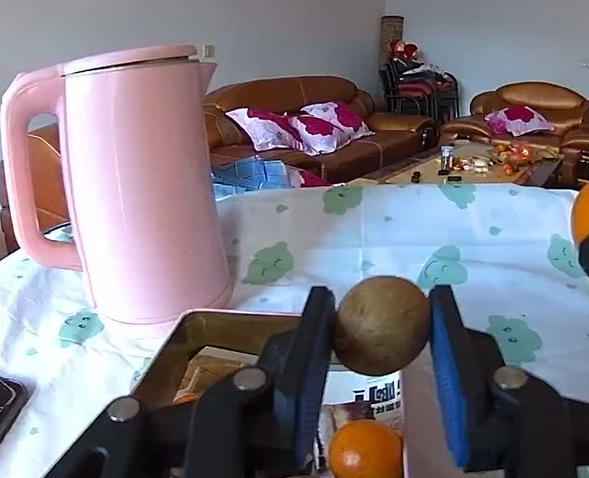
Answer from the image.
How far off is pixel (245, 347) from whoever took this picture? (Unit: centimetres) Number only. 30.1
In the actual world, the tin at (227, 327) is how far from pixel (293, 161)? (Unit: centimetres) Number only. 198.9
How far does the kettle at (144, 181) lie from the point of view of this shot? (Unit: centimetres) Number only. 30.5
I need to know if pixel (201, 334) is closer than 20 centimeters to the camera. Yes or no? no
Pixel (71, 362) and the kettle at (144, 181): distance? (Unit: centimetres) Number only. 15.9
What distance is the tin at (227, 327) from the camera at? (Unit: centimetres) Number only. 29.4
